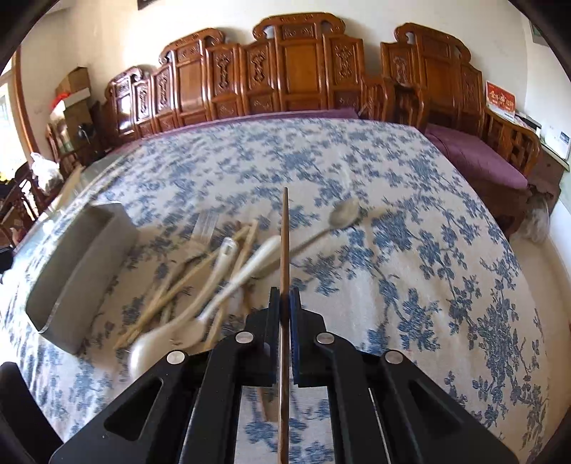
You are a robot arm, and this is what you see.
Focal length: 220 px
(1) When you look at this picture and think about how far things are from the camera, which would you say is nearer, the surface at <408, 235> or the surface at <348, 318>?
Solution: the surface at <348, 318>
(2) the surface at <365, 221> vs the surface at <326, 126>, which is further away
Solution: the surface at <326, 126>
(3) What distance is the surface at <193, 371> from the camera at?
Solution: 2.6 inches
(4) How far does the surface at <443, 298> lie from the point of view of this shot?
Solution: 6.2 inches
(5) Length of the straight line joining the surface at <408, 235> and the surface at <348, 318>?
Solution: 4.9 inches
(6) Can you tell how far the surface at <330, 288> is from the camera?
Solution: 7.3 inches
(7) Could you work out the distance between the surface at <326, 126> and the surface at <193, 371>?
Solution: 22.3 inches
